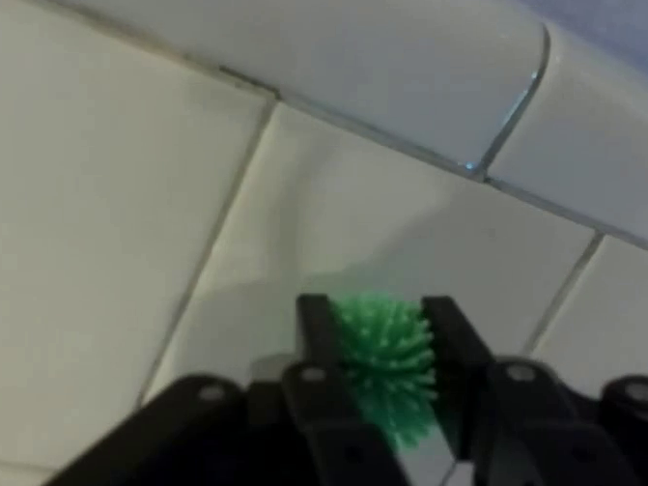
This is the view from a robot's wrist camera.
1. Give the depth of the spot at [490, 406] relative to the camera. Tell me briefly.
Approximately 0.125 metres.
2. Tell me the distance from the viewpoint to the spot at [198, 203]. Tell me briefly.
About 0.162 metres from the camera.
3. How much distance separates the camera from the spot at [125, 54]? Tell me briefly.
That's 0.143 metres.
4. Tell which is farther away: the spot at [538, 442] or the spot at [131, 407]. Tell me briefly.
The spot at [131, 407] is further.
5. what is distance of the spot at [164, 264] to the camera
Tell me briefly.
Somewhere near 0.166 metres.
